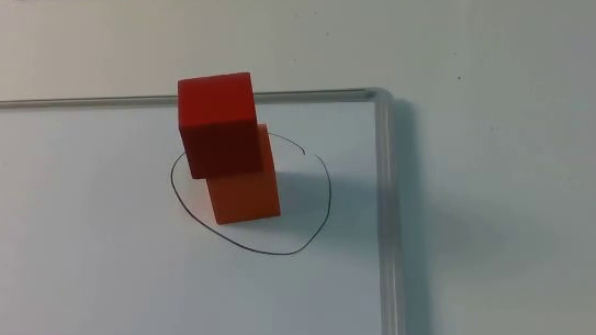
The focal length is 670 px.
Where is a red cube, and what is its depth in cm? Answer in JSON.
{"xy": [220, 123], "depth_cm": 42.4}
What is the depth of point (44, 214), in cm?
52.5
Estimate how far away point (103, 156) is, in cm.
56.5
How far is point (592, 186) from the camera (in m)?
0.499
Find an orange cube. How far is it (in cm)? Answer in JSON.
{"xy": [245, 192], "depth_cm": 47.4}
